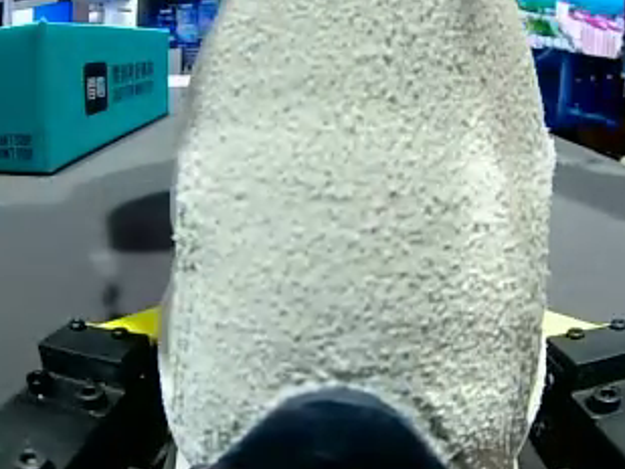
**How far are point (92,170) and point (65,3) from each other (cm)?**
581.9

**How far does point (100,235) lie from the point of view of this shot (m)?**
0.246

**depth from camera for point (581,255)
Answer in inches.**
8.5

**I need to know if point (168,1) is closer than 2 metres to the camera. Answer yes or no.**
No.

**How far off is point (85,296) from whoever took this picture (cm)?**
18.4

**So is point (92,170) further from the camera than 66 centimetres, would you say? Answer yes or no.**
No.

